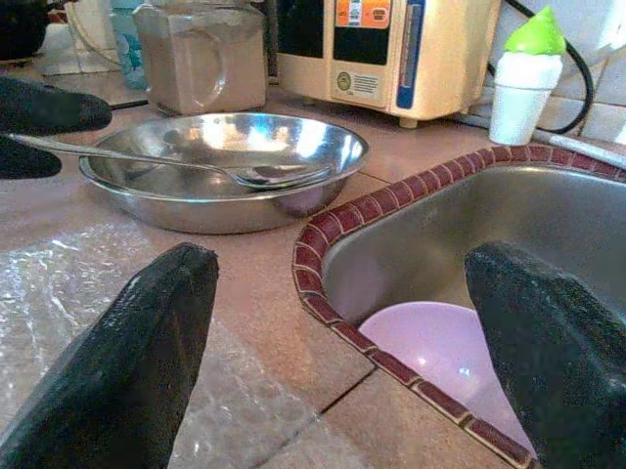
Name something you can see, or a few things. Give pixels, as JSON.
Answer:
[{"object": "metal spoon", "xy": [197, 167]}]

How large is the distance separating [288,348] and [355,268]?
0.397 ft

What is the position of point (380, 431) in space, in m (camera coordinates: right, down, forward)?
(0.020, 0.060, 0.117)

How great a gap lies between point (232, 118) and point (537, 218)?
0.965ft

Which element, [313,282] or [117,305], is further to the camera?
[313,282]

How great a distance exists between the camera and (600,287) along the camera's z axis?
0.36 meters

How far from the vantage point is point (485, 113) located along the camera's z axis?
470 mm

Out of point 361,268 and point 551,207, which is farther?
point 551,207

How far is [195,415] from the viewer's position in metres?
0.12

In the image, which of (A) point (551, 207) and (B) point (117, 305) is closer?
(B) point (117, 305)

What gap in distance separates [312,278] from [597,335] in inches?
5.34

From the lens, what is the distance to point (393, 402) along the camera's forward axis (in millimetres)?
126

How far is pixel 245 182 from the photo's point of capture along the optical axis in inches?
10.37

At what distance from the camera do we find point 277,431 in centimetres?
11.5

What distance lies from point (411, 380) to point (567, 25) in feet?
1.42

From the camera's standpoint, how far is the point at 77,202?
0.811 ft

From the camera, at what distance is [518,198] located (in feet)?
1.21

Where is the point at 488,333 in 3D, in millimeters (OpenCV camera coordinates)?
(40, 24, 90)
